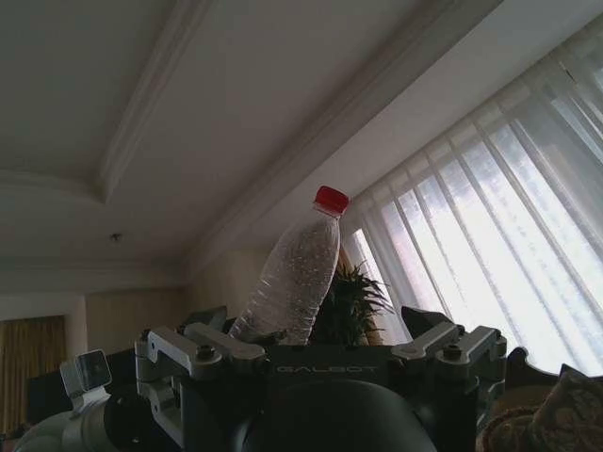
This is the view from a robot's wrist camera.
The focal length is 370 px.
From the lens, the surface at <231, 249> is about 311.1cm away.
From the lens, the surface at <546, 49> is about 200.7cm away.
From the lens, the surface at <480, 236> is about 241.8cm away.
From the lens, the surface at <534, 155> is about 221.0cm away.
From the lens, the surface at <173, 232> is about 307.0cm away.
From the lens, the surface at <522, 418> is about 143.6cm away.
